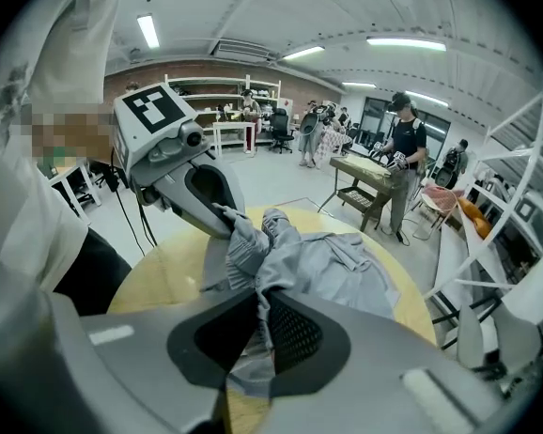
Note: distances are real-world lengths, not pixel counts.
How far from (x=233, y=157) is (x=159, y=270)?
326.5 cm

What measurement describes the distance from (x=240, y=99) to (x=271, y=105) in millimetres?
902

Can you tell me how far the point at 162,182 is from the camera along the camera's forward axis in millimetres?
123

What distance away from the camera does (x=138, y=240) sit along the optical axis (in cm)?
107.4

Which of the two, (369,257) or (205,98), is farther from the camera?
(205,98)

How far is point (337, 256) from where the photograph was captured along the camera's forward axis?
0.27 meters

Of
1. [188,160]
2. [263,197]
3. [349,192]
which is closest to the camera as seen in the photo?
[188,160]

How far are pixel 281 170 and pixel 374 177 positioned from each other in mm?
1849

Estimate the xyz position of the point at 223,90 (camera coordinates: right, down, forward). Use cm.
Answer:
(-129.5, -352.4, 307.1)

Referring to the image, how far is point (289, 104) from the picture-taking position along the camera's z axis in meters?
3.80

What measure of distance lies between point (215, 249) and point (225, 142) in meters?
4.26

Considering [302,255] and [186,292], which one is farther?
[302,255]

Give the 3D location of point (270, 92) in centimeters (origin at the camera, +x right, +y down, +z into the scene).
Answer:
(-0.1, -367.8, 344.2)

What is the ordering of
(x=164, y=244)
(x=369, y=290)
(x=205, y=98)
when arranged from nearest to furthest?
(x=369, y=290) < (x=164, y=244) < (x=205, y=98)

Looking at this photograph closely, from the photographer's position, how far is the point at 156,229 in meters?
1.21

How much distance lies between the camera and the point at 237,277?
0.13 m

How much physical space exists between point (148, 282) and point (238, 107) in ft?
15.31

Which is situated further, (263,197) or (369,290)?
(263,197)

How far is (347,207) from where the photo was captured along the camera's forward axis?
1.85m

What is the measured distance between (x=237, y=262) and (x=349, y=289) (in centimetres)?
21.2

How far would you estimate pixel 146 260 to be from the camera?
0.708ft

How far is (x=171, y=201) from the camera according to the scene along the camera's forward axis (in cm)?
12.5

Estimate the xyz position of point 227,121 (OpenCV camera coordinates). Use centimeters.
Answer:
(-99.0, -222.1, 287.1)
